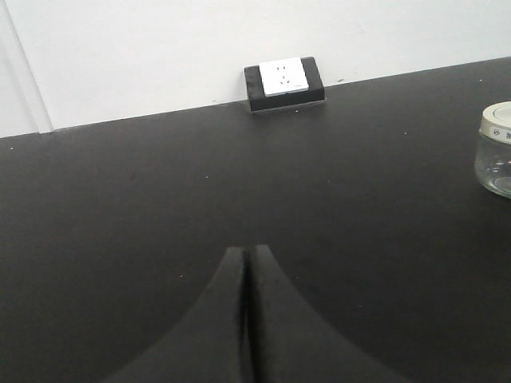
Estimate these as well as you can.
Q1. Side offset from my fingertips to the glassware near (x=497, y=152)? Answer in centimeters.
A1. right by 24.3 centimeters

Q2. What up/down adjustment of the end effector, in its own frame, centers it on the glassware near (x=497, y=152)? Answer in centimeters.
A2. down by 5.0 centimeters

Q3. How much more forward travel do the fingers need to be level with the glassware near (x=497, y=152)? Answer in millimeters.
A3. 255 millimeters

